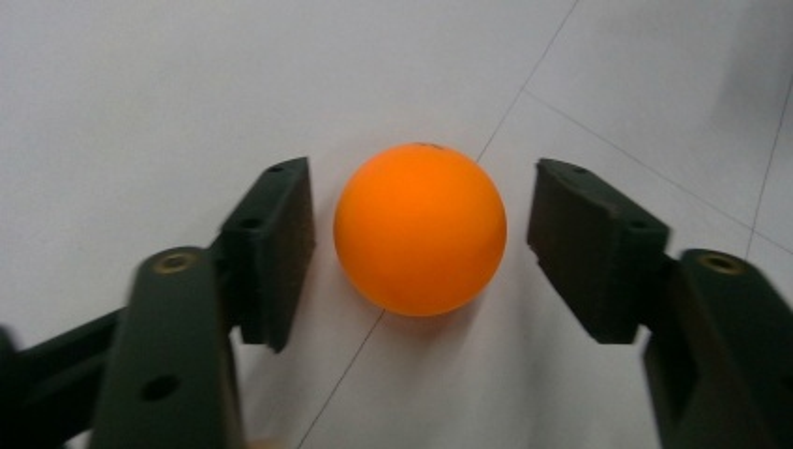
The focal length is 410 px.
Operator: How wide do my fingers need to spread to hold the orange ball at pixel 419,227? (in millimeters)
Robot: 36 millimeters
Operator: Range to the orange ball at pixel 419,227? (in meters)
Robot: 0.078 meters
